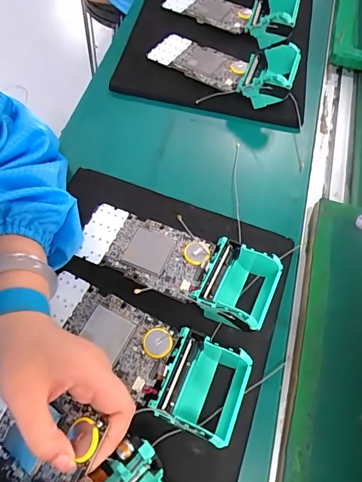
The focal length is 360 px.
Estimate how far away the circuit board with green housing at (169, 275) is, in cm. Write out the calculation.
Edge pixels: (113, 238), (274, 296)
Physical size ~ 16.0 cm
Apparent size = sqrt((274 - 113)**2 + (296 - 238)**2) = 171 px
Depth = focal length * physical size / apparent size = 360 * 16.0 / 171 = 33.7 cm
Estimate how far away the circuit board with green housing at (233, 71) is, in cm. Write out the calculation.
Edge pixels: (147, 58), (297, 70)
Physical size ~ 18.9 cm
Apparent size = sqrt((297 - 147)**2 + (70 - 58)**2) = 150 px
Depth = focal length * physical size / apparent size = 360 * 18.9 / 150 = 45.4 cm
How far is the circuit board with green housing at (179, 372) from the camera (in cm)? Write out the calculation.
Edge pixels: (63, 324), (242, 399)
Physical size ~ 16.0 cm
Apparent size = sqrt((242 - 63)**2 + (399 - 324)**2) = 194 px
Depth = focal length * physical size / apparent size = 360 * 16.0 / 194 = 29.7 cm
